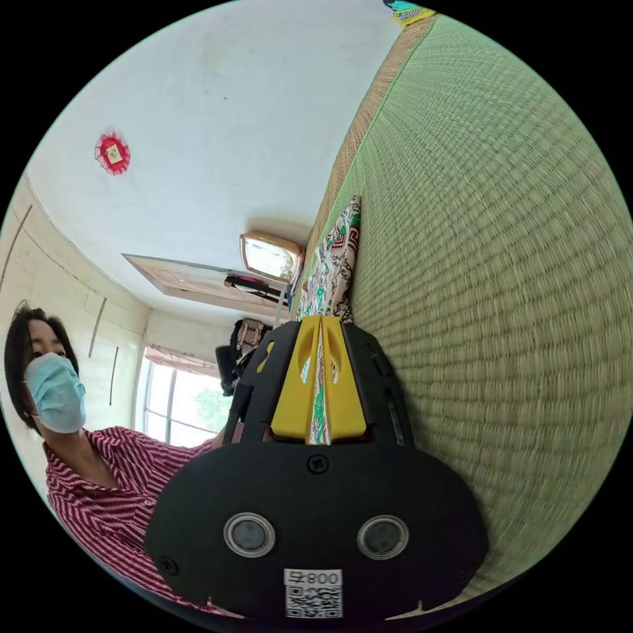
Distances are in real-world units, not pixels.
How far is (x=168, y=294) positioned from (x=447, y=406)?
2.986m

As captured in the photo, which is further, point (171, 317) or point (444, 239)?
point (171, 317)

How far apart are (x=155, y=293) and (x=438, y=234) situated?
3092 mm

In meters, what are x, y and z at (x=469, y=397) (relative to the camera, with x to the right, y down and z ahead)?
(0.073, 0.036, 0.070)

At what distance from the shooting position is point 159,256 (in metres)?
1.243

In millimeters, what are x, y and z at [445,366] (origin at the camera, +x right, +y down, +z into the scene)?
(70, 25, 90)

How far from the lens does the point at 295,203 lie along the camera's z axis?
2.646 feet

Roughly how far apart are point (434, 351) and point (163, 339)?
13.350 feet

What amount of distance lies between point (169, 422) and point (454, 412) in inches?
175.87

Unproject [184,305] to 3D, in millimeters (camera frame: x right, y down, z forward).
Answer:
(-2091, -266, 2430)

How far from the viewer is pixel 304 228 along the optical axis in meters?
0.968

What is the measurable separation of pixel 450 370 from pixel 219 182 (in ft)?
3.506

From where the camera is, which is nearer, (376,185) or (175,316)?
(376,185)

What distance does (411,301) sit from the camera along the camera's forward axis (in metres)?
0.130

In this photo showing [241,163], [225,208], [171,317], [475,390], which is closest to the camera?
[475,390]

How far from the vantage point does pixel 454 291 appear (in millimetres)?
91

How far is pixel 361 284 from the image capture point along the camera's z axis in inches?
8.90

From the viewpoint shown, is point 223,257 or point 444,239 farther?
point 223,257

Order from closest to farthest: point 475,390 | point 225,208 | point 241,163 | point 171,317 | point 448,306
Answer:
1. point 475,390
2. point 448,306
3. point 241,163
4. point 225,208
5. point 171,317

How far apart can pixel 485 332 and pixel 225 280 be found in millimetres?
1757

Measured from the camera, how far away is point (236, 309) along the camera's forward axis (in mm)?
2363

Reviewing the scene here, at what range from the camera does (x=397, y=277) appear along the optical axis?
5.96 inches

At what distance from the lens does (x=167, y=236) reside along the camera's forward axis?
3.332ft
